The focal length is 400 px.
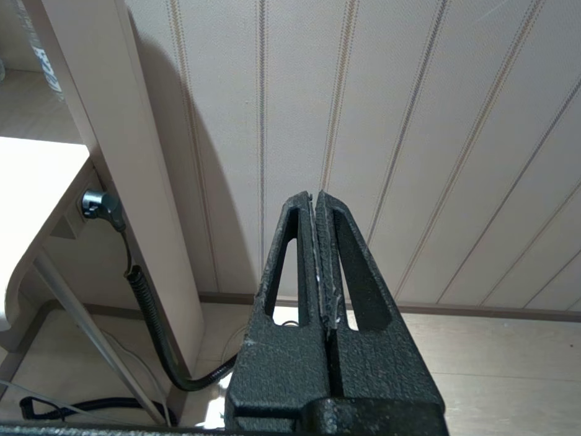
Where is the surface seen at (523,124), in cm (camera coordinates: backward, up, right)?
(-65.6, 15.0, 37.6)

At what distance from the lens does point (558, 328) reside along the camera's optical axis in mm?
1127

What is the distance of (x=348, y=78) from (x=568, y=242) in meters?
0.614

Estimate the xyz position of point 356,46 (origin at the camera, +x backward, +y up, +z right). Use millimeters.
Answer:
(-580, 246, 95)

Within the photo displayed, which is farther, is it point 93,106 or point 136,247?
point 136,247

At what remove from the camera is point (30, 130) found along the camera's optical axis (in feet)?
1.602

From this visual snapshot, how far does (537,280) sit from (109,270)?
1.024m

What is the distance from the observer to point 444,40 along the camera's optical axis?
22.30 inches

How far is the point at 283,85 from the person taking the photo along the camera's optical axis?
63.2cm

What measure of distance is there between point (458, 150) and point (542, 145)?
0.135 meters

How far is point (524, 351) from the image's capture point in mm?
1080

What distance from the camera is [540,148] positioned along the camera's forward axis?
2.255 feet

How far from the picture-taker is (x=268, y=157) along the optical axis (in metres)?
0.737

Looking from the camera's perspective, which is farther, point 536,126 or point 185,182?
point 185,182

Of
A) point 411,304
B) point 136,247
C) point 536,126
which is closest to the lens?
point 136,247

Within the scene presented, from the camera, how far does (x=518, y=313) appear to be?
1.072 metres

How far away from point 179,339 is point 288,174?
0.407 metres

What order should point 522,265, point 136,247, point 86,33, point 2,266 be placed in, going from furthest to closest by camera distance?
point 522,265 → point 136,247 → point 86,33 → point 2,266

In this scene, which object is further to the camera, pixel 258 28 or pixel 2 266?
pixel 258 28

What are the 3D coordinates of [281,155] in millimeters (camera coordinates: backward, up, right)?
(-733, 114, -18)

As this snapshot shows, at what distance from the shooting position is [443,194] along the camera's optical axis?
0.777 meters

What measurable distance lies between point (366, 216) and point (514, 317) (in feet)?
1.925

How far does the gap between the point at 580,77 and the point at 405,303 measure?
2.164 ft
